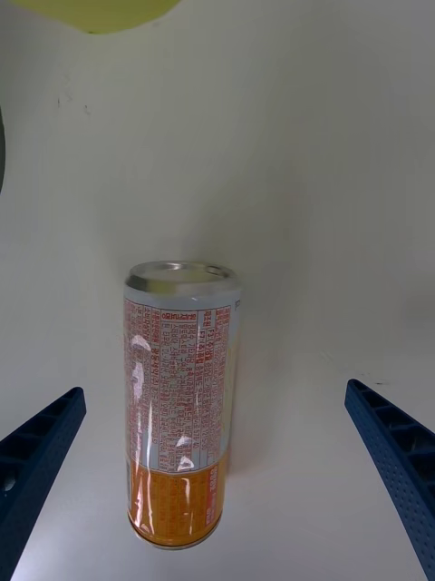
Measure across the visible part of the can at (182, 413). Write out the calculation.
Physical size ≈ 14.0 cm
Endpoints: (182, 261), (182, 547)
Apparent size = 547 − 261 = 286 px
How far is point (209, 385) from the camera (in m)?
0.152
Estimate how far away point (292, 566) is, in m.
0.203
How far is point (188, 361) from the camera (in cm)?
14.5
